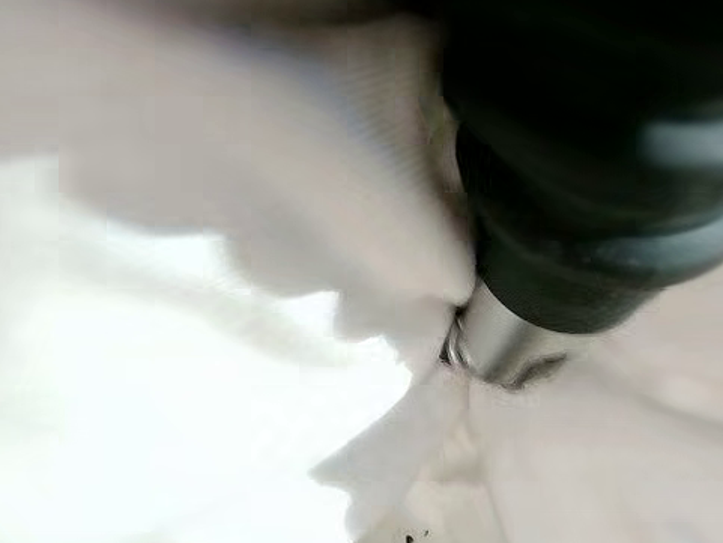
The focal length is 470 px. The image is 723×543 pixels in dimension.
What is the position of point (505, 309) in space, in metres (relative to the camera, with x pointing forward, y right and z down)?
(0.073, 0.022, 0.006)

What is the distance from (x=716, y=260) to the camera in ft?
0.236

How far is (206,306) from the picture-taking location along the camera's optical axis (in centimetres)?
6.9

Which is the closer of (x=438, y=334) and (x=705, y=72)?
(x=705, y=72)

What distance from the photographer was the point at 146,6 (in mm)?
69

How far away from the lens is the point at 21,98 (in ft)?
0.232

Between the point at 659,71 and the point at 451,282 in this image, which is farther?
the point at 451,282

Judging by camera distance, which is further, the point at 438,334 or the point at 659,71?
the point at 438,334

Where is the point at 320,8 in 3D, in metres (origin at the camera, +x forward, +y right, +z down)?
(0.072, -0.006, -0.039)

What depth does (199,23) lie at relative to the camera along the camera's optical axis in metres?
0.070

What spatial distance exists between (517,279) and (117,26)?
6.8 centimetres

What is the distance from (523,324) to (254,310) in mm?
42

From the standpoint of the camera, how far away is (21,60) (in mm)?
69

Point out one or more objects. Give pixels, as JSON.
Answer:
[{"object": "white cloth", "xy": [139, 414]}]

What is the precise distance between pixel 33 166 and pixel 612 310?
8.9 centimetres

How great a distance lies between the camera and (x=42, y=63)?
70mm

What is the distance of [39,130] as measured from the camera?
7.1 cm

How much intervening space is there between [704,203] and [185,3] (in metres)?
0.075
